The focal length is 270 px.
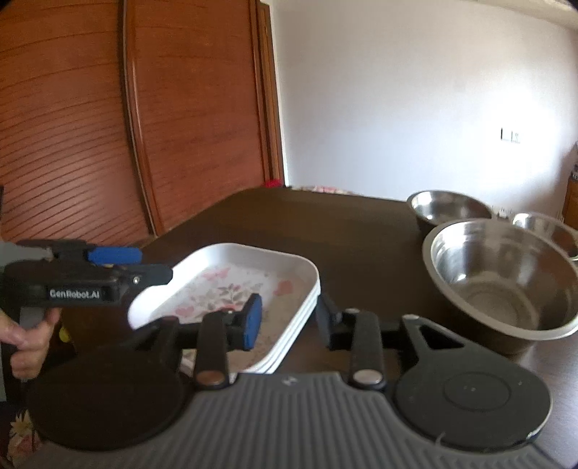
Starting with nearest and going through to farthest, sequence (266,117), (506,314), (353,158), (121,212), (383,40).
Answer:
(506,314)
(121,212)
(266,117)
(383,40)
(353,158)

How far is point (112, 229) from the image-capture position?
29.59 inches

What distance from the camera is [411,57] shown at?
4.887 feet

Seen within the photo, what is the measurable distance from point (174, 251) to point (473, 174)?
2.04 meters

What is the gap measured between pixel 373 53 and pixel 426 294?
206.3cm

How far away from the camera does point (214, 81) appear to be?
95.1cm

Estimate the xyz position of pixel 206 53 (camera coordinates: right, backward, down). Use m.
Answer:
(-0.349, -0.861, -0.748)

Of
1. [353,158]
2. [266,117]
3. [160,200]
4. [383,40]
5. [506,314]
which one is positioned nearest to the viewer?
[506,314]

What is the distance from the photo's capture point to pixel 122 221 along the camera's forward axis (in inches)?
30.76

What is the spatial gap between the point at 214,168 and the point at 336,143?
4.466ft

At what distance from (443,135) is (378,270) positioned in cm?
186.5

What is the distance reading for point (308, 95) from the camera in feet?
6.75

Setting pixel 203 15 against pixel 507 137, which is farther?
pixel 507 137

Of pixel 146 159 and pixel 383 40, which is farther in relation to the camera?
pixel 383 40

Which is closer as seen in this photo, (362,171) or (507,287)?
(507,287)

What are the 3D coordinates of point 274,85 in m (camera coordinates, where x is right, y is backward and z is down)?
(-0.148, -2.088, -1.334)

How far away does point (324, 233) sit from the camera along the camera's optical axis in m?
0.38

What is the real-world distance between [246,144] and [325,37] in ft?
4.54

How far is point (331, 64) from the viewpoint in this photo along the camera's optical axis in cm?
182.6

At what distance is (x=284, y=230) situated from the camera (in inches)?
15.96

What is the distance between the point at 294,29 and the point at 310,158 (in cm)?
123.4

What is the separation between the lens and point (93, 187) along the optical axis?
661 mm

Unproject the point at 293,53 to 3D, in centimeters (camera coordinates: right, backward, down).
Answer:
(1.4, -193.3, -159.4)
